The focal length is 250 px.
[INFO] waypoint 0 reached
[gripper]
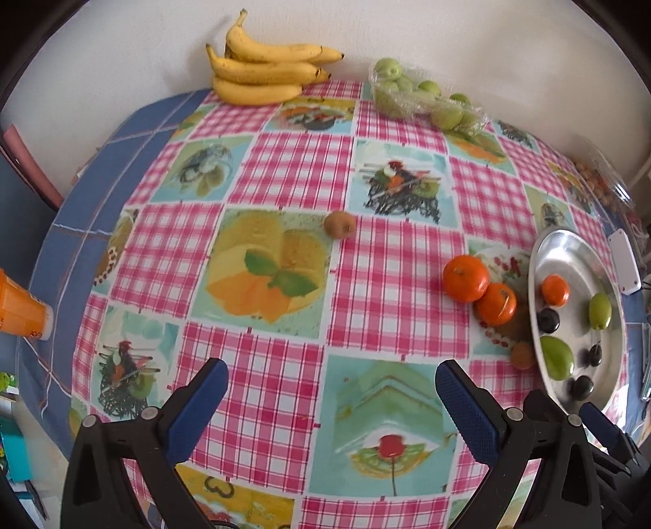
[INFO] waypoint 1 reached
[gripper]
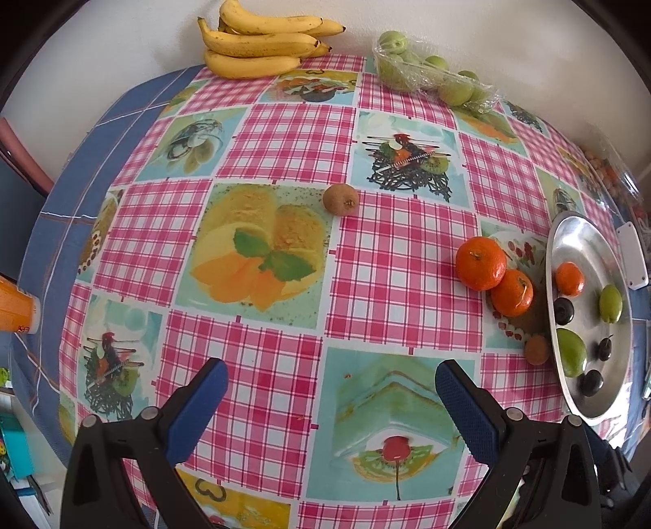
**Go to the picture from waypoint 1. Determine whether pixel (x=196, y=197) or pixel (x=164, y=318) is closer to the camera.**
pixel (x=164, y=318)

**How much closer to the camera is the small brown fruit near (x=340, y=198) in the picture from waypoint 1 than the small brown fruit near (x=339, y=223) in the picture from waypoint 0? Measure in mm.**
29

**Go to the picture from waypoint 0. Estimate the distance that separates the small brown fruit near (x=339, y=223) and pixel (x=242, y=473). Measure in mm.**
220

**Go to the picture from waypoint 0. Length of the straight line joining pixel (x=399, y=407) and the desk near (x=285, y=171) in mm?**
255

